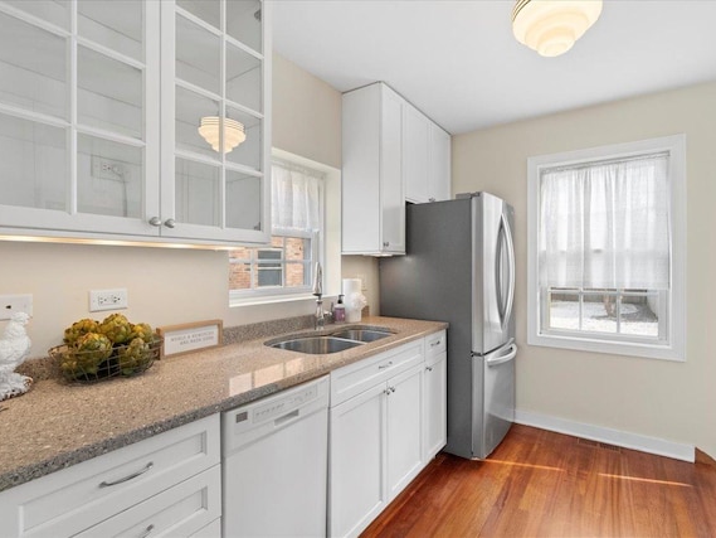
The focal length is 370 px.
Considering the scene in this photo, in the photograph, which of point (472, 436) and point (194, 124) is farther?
point (472, 436)

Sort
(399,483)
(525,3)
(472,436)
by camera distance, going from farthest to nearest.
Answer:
(472,436), (399,483), (525,3)

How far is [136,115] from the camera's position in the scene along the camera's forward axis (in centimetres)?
128

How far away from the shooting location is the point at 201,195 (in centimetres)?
148

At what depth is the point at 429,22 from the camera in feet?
6.13

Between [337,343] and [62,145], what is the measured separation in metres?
1.54

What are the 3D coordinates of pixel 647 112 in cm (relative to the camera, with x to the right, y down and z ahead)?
(211, -113, 258)

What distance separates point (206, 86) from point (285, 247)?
1.16m

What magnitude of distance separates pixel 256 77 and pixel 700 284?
119 inches

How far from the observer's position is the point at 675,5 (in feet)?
5.47

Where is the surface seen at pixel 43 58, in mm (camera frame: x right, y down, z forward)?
(-911, -610, 1113)

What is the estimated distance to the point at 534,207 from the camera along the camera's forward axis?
3030mm

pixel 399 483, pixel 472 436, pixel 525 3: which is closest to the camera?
pixel 525 3

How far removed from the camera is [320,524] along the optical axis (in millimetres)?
1514

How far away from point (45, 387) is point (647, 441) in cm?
350

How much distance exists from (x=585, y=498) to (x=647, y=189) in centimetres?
215

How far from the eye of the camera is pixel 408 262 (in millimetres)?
2795

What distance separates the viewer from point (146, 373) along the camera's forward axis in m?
1.41

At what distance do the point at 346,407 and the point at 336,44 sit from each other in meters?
1.94

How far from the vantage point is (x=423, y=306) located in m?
2.70

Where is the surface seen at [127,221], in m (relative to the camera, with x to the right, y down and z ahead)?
(-0.76, -0.16, 1.26)

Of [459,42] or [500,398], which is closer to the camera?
[459,42]

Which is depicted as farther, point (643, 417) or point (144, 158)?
point (643, 417)
